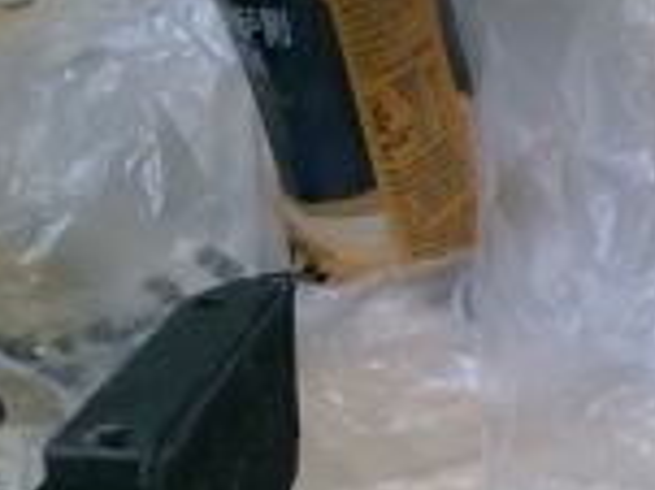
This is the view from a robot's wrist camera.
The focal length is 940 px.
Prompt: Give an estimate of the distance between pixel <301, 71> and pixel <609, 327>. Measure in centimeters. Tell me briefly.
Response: The segment joining pixel <301, 71> and pixel <609, 327> has a length of 9 cm.

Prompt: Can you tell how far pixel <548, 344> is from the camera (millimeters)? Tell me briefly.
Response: Seen from the camera, pixel <548, 344> lies at a depth of 217 mm.

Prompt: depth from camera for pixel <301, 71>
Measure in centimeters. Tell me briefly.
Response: Measured from the camera, pixel <301, 71> is 21 cm away.

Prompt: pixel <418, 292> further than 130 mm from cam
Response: Yes

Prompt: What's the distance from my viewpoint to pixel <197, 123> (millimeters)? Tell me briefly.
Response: Relative to the camera, pixel <197, 123> sits at a depth of 251 mm.

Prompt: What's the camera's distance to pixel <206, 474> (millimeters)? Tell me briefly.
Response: Along the camera's viewing axis, pixel <206, 474> is 72 mm out.

